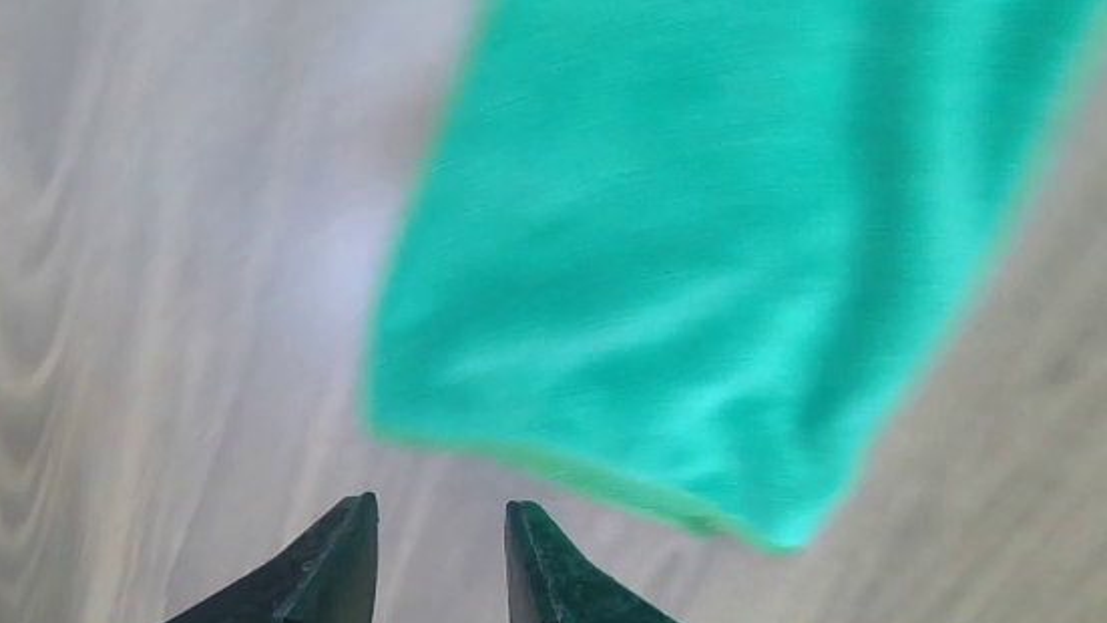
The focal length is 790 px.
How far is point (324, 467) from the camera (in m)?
0.247
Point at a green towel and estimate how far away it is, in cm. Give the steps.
Location: (726, 183)
Edge pixels: (458, 99), (993, 258)
Size in the image = sqrt((993 - 458)^2 + (258 - 99)^2) = 558 px
Actual size ≈ 14.4 cm
Distance = focal length * actual size / size in the image = 790 * 14.4 / 558 = 20.4 cm
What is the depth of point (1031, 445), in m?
0.227
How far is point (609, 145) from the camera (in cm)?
19.5
